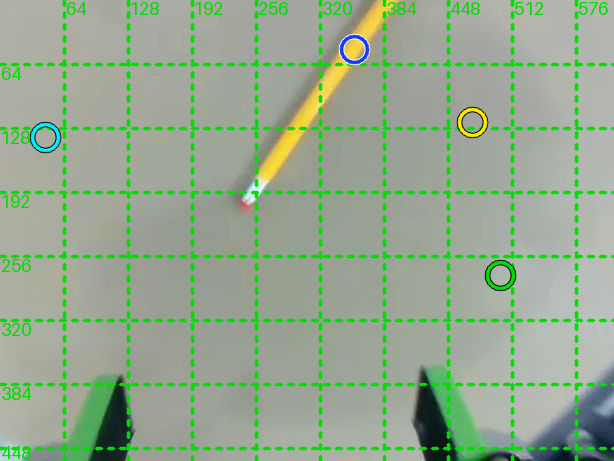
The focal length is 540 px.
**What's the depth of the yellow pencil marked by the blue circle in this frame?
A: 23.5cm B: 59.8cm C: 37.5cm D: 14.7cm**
A

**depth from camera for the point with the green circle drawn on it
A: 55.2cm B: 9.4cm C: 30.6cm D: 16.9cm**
C

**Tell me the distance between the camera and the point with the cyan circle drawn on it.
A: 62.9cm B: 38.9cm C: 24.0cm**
C

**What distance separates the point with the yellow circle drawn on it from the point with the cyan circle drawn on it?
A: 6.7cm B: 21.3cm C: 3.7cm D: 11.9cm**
B

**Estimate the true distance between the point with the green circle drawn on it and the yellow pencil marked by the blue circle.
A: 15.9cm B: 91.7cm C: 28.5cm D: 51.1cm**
A

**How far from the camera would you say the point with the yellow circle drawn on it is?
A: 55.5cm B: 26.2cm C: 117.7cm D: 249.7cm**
B

